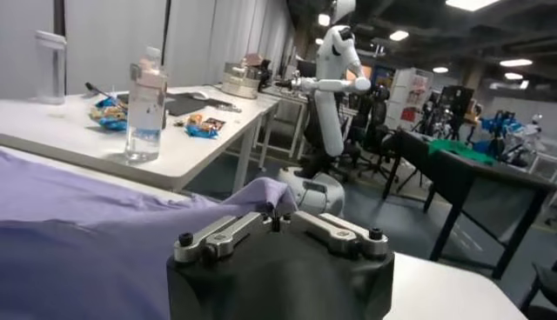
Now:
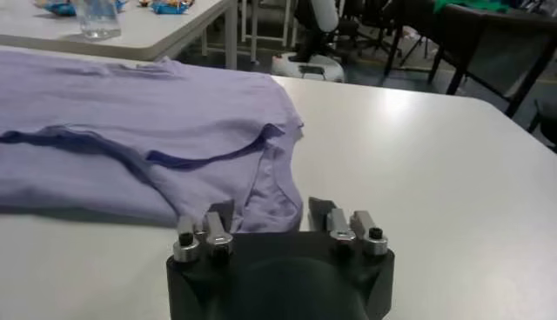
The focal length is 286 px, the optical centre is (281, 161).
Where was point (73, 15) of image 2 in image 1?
[120, 130]
